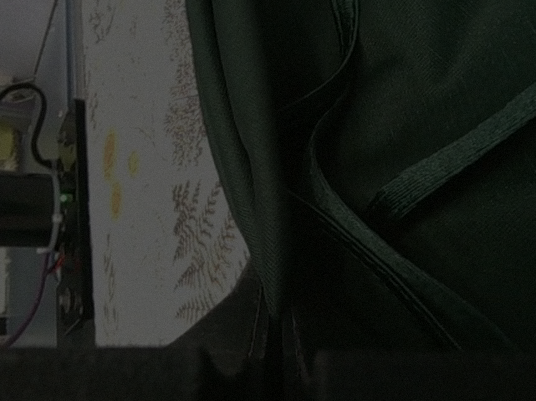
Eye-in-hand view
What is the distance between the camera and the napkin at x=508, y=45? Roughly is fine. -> ~10 cm
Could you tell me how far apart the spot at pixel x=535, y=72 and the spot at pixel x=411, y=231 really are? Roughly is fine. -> ~4 cm
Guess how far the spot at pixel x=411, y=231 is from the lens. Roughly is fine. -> ~12 cm
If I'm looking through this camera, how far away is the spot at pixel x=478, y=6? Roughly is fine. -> ~11 cm
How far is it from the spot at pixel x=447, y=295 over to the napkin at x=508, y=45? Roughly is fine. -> ~6 cm
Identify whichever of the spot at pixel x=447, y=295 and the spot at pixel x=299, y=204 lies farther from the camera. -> the spot at pixel x=299, y=204
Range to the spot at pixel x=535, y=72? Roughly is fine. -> ~10 cm
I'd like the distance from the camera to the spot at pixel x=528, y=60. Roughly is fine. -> ~10 cm
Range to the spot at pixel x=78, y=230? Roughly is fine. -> ~39 cm
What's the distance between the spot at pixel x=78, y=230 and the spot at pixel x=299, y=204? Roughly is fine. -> ~30 cm
